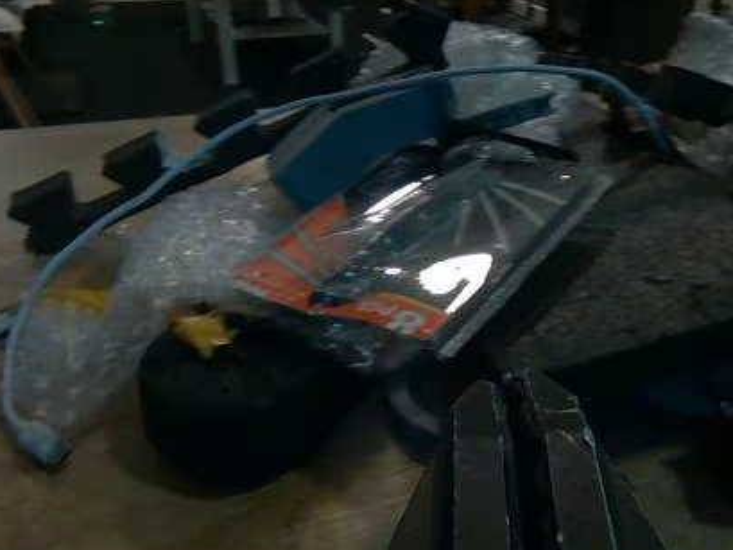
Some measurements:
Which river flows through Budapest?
The Danube
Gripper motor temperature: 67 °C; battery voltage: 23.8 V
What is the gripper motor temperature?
67 °C
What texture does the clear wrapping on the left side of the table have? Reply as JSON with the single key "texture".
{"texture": "bubbly"}
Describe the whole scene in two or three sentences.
A dim, slightly blurry view shows a light wooden table piled with mixed items, including a shiny clear plastic packet with an orange part, bubble wrap, a light blue cable and a rounded black object. A blue angular object sits behind the packet, and dark gripper fingers reach in from the bottom. The background is dark, with what look like furniture legs.
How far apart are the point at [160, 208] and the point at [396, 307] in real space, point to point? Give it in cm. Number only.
14.9
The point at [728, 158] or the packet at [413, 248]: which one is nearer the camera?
packet at [413, 248]
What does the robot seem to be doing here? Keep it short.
Probably picking items from a cluttered table
